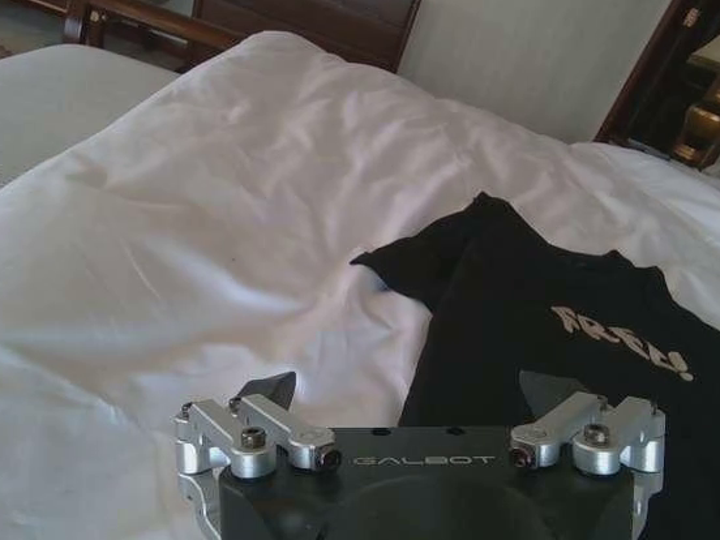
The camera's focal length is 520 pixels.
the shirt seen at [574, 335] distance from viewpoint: 51.3 centimeters
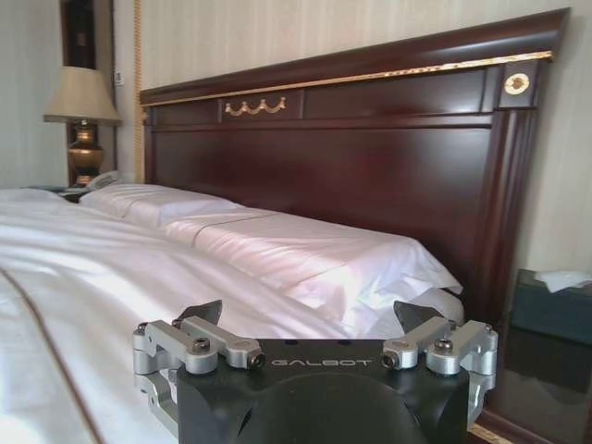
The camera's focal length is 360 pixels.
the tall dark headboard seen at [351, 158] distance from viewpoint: 110.0 centimeters
